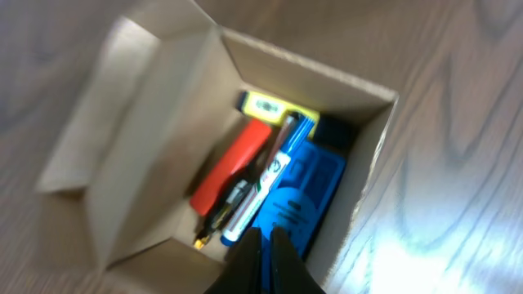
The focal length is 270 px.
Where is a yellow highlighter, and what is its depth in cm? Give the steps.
Location: (264, 107)
Edges: (274, 124), (282, 100)
Size in pixels = sqrt((282 - 274)**2 + (124 - 100)**2) = 25 px
Actual size ~ 2.6 cm
Distance from the camera = focal length * actual size / size in pixels = 270 * 2.6 / 25 = 28.1 cm
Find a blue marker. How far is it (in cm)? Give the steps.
Location: (243, 215)
Edges: (224, 244), (308, 118)
Size in pixels = sqrt((308 - 224)**2 + (244 - 118)**2) = 151 px
Actual size ~ 13.7 cm
Distance from the camera = focal length * actual size / size in pixels = 270 * 13.7 / 151 = 24.5 cm
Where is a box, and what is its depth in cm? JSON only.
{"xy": [155, 125], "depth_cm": 20.1}
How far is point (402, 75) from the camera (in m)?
0.274
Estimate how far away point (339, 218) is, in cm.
19.2
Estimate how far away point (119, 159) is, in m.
0.232
